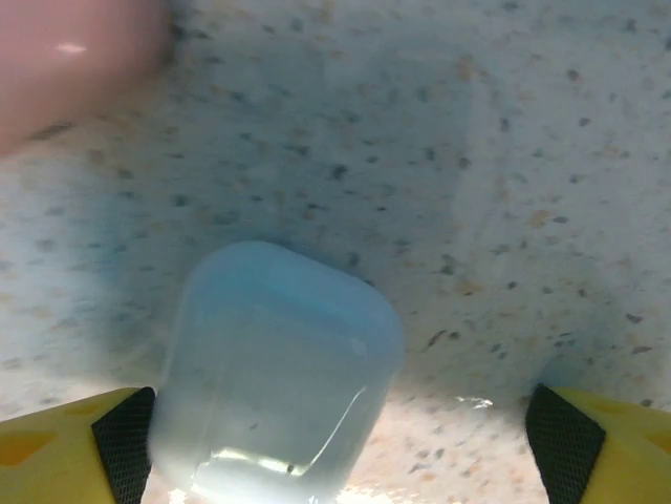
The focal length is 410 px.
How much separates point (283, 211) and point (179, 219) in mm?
23

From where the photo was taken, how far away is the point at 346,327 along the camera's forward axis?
78 mm

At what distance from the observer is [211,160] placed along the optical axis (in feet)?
0.28

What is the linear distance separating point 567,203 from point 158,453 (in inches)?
3.88

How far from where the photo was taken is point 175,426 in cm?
8.5

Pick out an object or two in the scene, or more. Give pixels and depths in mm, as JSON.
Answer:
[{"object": "white case", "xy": [275, 373], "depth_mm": 79}, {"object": "table", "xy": [524, 158], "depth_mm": 77}]

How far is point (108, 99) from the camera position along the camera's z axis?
73 mm

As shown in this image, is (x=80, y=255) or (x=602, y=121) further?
(x=80, y=255)

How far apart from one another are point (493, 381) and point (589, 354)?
0.068ft

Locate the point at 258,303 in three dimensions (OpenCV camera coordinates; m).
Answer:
(-0.015, 0.009, 0.076)

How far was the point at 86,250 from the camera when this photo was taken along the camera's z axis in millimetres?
94

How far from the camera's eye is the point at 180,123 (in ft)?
0.27

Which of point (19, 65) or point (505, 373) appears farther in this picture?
point (505, 373)

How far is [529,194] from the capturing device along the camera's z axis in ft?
0.26

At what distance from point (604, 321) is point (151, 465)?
0.337ft

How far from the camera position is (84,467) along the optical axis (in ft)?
0.22

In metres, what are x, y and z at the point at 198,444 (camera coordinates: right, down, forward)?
(-0.029, 0.039, 0.085)
